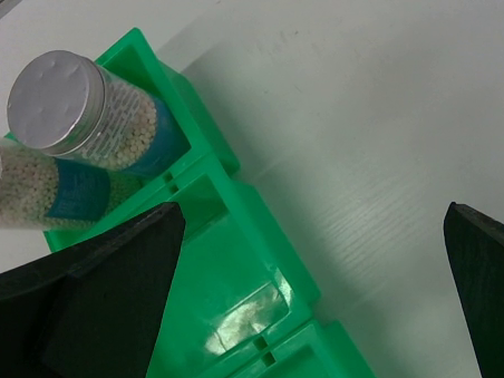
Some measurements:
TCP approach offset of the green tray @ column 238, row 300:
54 mm
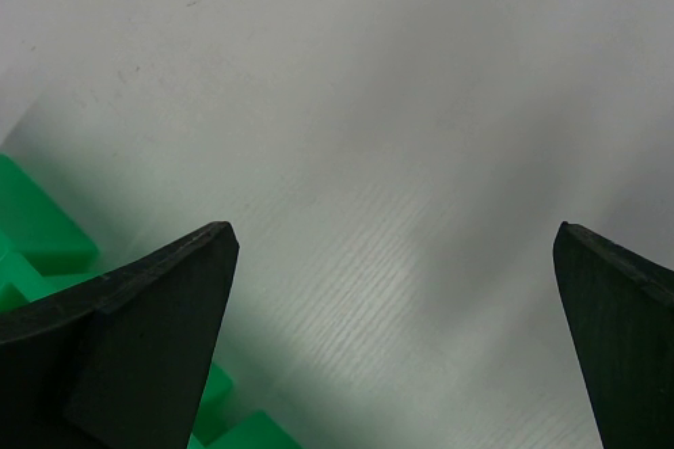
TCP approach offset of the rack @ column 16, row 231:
70 mm
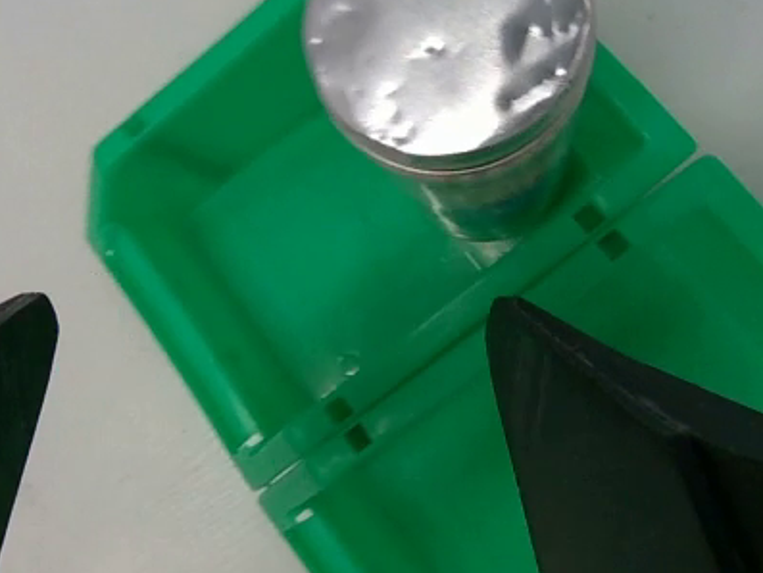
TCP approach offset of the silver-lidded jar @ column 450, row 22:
39 mm
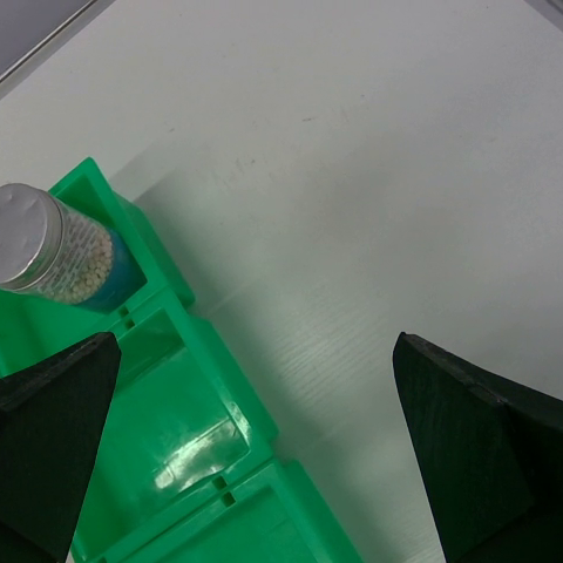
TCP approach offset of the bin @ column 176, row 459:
43 mm
